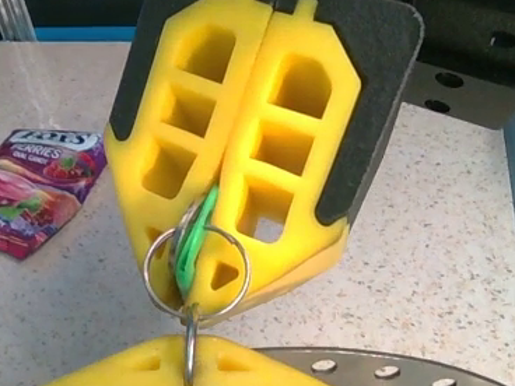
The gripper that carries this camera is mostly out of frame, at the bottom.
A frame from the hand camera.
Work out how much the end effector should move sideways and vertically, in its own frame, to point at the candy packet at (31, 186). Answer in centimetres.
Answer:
Left by 14 cm / down by 16 cm.
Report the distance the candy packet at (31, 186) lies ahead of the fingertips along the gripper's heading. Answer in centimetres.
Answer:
35 cm.
